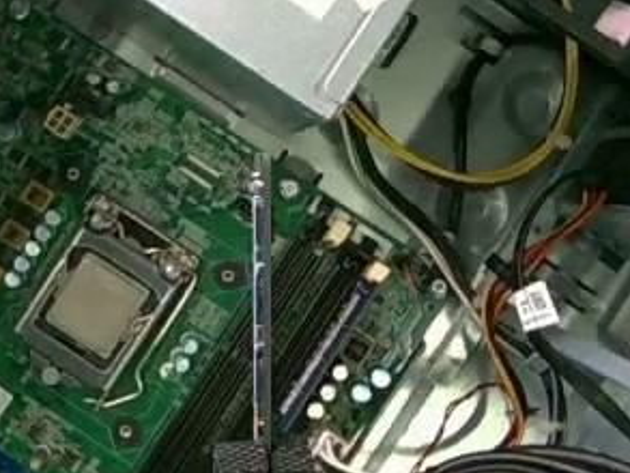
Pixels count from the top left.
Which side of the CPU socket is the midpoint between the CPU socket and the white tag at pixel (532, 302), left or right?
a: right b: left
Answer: a
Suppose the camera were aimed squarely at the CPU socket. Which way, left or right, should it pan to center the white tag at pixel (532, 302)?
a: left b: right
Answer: b
